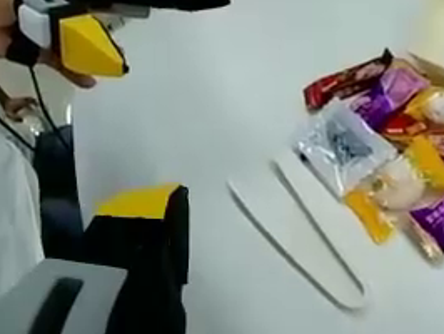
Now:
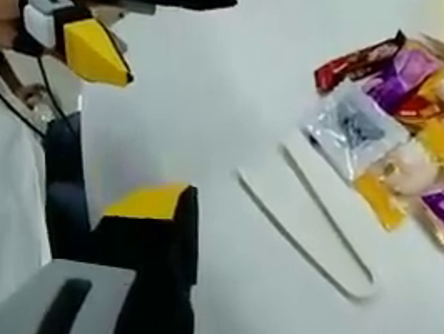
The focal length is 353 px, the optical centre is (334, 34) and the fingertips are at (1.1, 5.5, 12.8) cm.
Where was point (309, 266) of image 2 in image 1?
[301, 277]
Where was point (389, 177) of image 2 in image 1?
[378, 193]
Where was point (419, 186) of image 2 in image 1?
[407, 201]
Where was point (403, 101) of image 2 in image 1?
[389, 119]
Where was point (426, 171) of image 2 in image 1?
[413, 186]
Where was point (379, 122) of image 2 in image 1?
[367, 140]
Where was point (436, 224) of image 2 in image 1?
[424, 237]
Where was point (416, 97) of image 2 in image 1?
[402, 115]
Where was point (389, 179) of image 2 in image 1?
[378, 194]
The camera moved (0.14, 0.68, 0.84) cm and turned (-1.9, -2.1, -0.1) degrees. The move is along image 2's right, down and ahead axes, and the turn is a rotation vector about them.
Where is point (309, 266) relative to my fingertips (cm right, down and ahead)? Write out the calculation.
Same point in image 1: (301, 277)
Lens distortion: too large to triangulate
Depth ~ 18.5 cm
Right of the camera ~ -1.5 cm
Down from the camera ~ 14.4 cm
Offset = (right, down, depth) - fingertips = (-1.5, 14.4, 18.5) - (1.1, 5.5, 12.8) = (-2.6, 8.9, 5.7) cm
If I closed now, would that point be between the fingertips? no
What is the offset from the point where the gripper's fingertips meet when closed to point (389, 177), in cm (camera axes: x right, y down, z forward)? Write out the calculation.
Same point in image 1: (378, 193)
Lens distortion: too large to triangulate
Depth ~ 21.4 cm
Right of the camera ~ 3.6 cm
Down from the camera ~ 9.3 cm
Offset = (right, down, depth) - fingertips = (3.6, 9.3, 21.4) - (1.1, 5.5, 12.8) = (2.5, 3.8, 8.6) cm
If I closed now, would that point be between the fingertips? no
